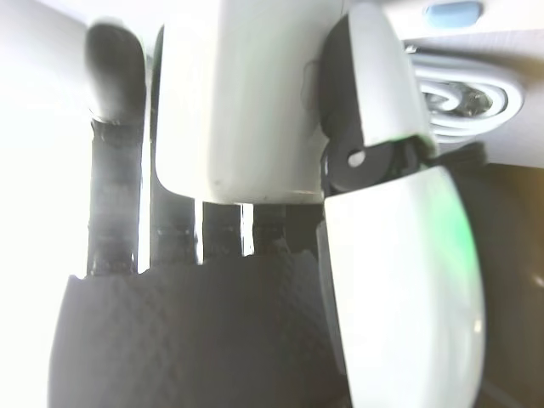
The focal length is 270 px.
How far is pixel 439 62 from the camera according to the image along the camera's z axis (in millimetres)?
157

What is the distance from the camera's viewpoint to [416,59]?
0.160m
